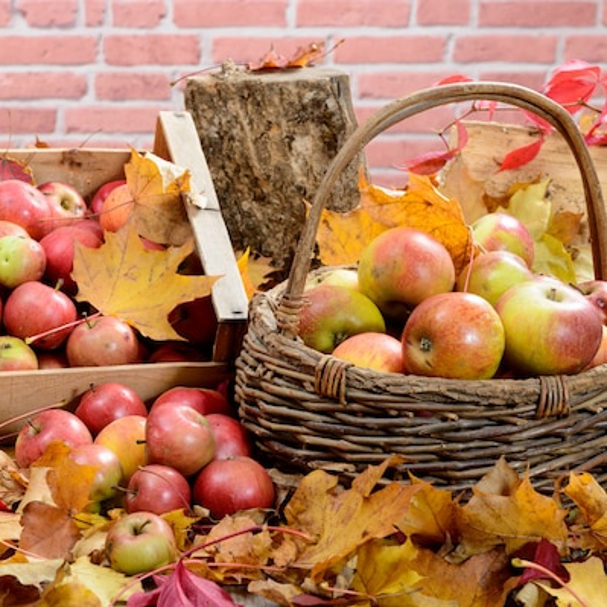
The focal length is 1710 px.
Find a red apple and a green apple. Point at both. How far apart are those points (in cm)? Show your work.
Red apple: at (548, 327), depth ≈ 134.3 cm
Green apple: at (335, 317), depth ≈ 144.0 cm
Gap across the image ≈ 15.7 cm
Depth gap = 144.0 − 134.3 = 9.7 cm
Distance = √(gap across the image² + depth gap²) = √(15.7² + 9.7²) = 18.5 cm
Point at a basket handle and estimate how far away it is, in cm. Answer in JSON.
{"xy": [437, 101], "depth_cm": 137.6}
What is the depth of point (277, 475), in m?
1.41
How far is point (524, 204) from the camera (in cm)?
174.7
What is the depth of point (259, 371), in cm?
139.9
